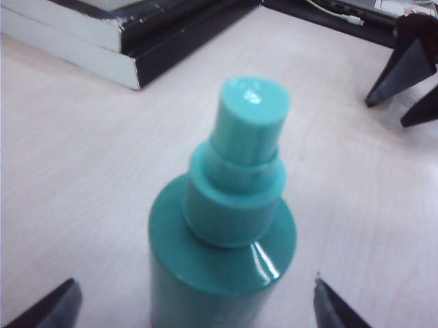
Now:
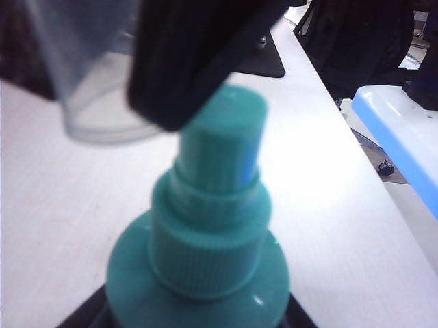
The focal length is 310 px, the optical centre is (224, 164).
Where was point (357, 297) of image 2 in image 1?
out of view
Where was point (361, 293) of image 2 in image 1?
out of view
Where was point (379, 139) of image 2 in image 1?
out of view
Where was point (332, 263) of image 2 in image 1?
out of view
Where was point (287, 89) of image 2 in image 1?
out of view
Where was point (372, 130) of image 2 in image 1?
out of view
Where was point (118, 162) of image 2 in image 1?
[312, 87]
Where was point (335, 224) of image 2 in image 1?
out of view
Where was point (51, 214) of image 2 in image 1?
hidden
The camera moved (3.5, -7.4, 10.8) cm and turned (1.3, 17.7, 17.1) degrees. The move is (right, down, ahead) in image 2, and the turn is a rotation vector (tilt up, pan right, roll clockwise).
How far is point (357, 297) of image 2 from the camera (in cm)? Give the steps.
Same point in image 1: out of view, so can't triangulate
Depth by eye ~ 15.2 cm
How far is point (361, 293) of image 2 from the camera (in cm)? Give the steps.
Same point in image 1: out of view, so can't triangulate
Depth by eye ~ 15.4 cm
